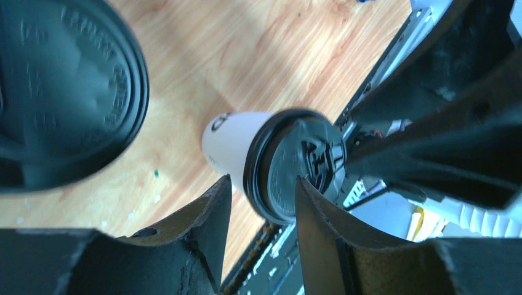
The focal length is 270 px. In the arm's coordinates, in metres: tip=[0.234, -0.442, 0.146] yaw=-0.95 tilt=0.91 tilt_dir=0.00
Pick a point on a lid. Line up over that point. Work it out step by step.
Lid: at (75, 79)
Spot straight below the gripper: (179, 145)
Error right in the picture ≈ -0.082 m
Error up in the picture ≈ 0.051 m
Picture right, in the arm's axes = (cos(yaw), sin(yaw)) = (cos(-0.95), sin(-0.95)) = (0.582, -0.813)
Picture up, in the arm's axes = (-sin(yaw), cos(yaw)) = (0.813, 0.582)
Move = error right × picture right + error up × picture up = -0.082 × (0.582, -0.813) + 0.051 × (0.813, 0.582) = (-0.006, 0.096) m
Goal = tip + move = (0.234, -0.442) + (-0.006, 0.096) = (0.228, -0.346) m
Distance to move = √((-0.006)² + 0.096²) = 0.096 m
Lined up before the move (within 0.02 m)? 0.096 ≥ 0.02, so no
